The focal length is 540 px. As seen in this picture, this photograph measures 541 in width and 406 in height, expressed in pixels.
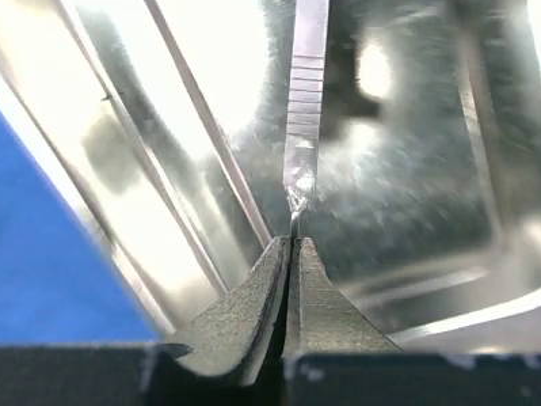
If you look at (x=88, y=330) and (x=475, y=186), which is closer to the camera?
(x=475, y=186)

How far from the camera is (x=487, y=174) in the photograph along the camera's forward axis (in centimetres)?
19.5

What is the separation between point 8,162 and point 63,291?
0.200ft

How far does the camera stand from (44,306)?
0.777ft

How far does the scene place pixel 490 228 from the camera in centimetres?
20.7

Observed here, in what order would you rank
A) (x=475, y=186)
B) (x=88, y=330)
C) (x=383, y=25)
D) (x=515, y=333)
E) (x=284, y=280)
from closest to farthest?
(x=284, y=280), (x=383, y=25), (x=475, y=186), (x=515, y=333), (x=88, y=330)

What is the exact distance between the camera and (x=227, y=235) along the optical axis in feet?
0.713

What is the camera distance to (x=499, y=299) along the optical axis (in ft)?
0.740

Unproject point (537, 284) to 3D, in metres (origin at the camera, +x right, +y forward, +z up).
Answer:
(0.114, 0.220, -0.035)

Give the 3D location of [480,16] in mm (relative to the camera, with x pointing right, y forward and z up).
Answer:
(68, 165, 60)

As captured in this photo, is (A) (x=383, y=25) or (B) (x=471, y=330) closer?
(A) (x=383, y=25)

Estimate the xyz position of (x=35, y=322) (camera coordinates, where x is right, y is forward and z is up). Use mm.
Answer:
(-102, 242, -52)

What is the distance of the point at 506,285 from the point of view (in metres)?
0.222

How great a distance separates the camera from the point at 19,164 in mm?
201

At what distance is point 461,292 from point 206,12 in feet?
0.501

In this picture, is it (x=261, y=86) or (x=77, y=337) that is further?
(x=77, y=337)

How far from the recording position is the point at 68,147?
0.531 ft

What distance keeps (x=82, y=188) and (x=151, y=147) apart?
0.041m

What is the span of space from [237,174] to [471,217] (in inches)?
3.65

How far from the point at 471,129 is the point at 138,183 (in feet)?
0.406

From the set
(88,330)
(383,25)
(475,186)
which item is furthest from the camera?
(88,330)

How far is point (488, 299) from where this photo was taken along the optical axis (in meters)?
0.226
